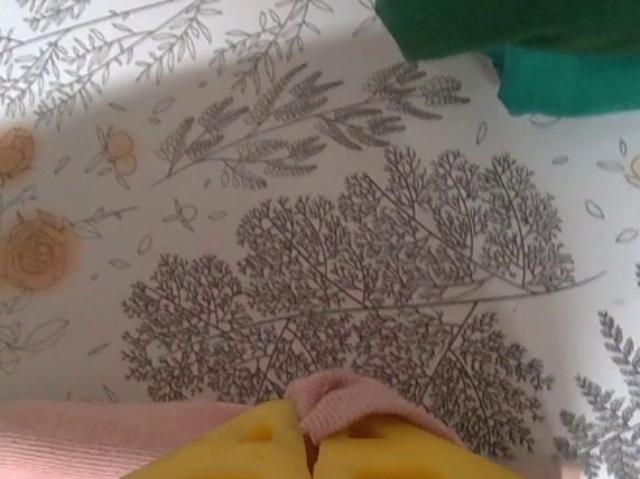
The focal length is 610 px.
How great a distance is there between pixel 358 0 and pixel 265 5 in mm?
33

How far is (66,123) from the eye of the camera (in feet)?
0.725

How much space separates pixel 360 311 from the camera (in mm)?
204

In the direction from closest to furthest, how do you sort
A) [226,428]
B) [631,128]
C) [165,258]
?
1. [226,428]
2. [631,128]
3. [165,258]

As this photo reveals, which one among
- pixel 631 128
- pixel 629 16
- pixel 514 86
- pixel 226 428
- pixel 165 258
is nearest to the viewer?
pixel 226 428

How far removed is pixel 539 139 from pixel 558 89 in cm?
3.2

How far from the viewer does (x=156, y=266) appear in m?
0.216

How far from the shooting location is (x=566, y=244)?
191 mm

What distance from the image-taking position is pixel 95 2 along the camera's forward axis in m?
0.218

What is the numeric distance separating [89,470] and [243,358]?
0.196ft

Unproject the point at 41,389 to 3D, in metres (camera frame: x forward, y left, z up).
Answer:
(0.226, 0.104, -0.056)

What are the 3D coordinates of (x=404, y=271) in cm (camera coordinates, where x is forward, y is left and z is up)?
(20.1, -2.7, -1.0)

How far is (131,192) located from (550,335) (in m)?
0.149

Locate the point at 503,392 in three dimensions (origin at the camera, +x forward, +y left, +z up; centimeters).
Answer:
(19.6, -5.8, -4.8)

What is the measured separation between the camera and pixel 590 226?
19.0cm

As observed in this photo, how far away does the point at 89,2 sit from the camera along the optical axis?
0.218m

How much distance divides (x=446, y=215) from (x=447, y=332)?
3.8 centimetres

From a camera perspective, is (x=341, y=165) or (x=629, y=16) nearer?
(x=629, y=16)

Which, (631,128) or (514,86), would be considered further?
(631,128)

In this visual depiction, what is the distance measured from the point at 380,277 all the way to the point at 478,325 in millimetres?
34

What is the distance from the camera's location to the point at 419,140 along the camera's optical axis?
19.8cm

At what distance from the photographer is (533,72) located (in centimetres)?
15.9

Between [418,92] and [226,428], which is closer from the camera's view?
[226,428]
